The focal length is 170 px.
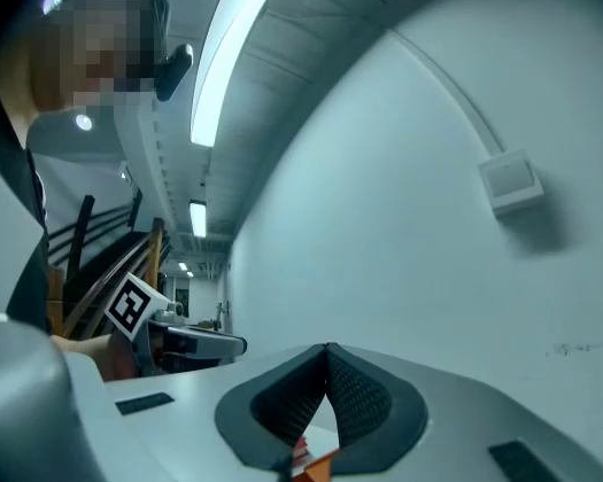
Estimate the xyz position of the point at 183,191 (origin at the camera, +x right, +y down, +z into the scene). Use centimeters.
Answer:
(-166.9, -72.4, 224.6)

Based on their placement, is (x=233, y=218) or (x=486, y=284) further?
(x=233, y=218)

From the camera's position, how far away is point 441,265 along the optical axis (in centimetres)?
26.4

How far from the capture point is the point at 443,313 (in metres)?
0.240

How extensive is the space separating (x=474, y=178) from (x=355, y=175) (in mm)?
346

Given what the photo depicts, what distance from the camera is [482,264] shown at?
0.197 m

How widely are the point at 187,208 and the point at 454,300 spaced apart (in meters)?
3.327

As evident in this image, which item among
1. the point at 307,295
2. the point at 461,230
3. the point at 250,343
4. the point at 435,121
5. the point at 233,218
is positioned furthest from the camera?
the point at 233,218

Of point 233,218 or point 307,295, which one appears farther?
point 233,218

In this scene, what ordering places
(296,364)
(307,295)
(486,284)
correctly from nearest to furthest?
(296,364), (486,284), (307,295)

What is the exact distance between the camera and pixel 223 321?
3.400 m

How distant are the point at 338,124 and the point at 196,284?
4.928 metres

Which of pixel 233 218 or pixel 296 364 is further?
pixel 233 218

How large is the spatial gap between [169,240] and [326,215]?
3975mm

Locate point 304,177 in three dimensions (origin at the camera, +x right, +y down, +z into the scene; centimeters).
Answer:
(1.3, -31.8, 85.4)

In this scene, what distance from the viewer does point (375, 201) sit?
442 mm

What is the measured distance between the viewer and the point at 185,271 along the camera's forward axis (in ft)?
13.229

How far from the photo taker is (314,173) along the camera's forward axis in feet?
2.542

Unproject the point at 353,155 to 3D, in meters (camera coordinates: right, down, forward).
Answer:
(0.168, -0.294, 0.550)

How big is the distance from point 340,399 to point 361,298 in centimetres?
39.0

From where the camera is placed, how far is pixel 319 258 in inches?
25.26

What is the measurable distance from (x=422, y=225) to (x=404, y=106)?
0.356m

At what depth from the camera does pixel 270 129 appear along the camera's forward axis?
4.810ft
